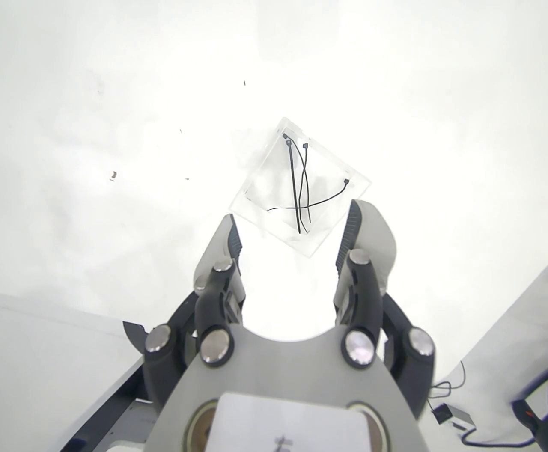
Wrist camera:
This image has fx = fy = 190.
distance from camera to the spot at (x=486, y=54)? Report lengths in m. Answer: 0.166 meters
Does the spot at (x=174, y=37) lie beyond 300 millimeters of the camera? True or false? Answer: false
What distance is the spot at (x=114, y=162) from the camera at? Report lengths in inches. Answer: 7.9 inches
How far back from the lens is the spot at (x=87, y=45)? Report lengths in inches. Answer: 6.6 inches
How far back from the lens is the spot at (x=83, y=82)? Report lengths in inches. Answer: 7.0 inches
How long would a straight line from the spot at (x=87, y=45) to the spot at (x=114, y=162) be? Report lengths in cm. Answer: 10.2 centimeters
